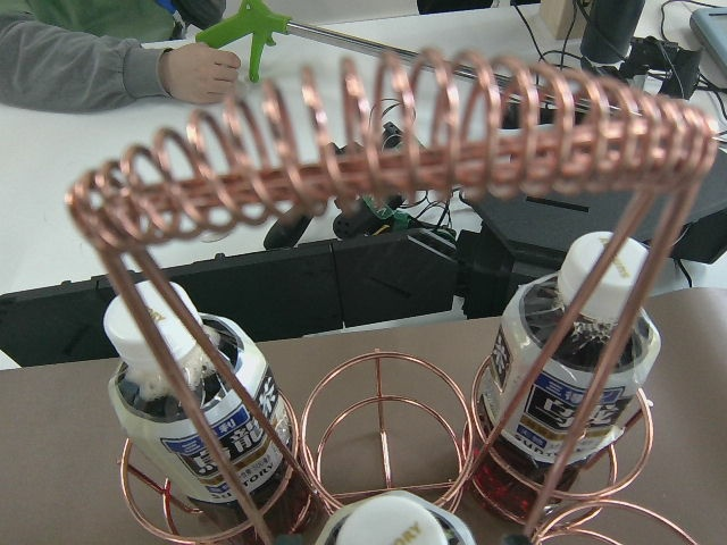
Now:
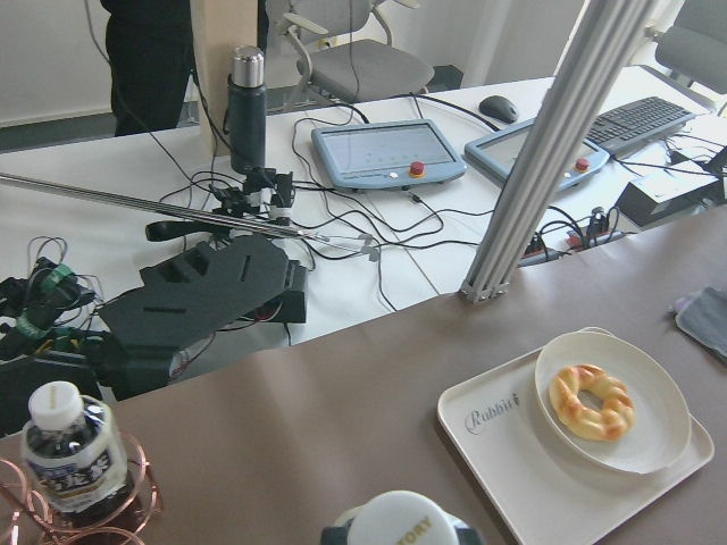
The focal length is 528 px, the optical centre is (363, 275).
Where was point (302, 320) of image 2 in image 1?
[706, 259]
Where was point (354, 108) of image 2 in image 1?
out of view
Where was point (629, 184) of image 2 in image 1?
out of view
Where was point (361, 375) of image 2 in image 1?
out of view
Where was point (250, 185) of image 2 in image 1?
[633, 65]
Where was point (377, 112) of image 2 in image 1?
out of view
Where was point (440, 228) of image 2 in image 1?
out of view
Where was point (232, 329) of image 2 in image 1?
hidden
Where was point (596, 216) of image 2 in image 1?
out of view
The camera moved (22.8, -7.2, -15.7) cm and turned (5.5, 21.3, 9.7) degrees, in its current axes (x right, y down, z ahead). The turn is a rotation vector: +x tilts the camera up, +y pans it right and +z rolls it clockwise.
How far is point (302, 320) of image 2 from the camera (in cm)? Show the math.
In image 1: (706, 259)
Lens distortion: small
With the camera's turn undone = (706, 259) rotated by (-5.5, -21.3, -9.7) degrees = (470, 275)
Disparity in x = 470 − 302 = 168 px
Pixels from centre = 470 − 363 = 107 px
Depth = (focal length × move right − pixels from centre × move ahead) ÷ disparity = (528 × 22.8 − 107 × (-15.7)) ÷ 168 = (12038.4 − (-1679.9)) ÷ 168 = 13718.3 ÷ 168 = 81.7 cm
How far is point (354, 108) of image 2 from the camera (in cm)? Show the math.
In image 1: out of view, so can't triangulate
Estimated depth ≈ 129.6 cm
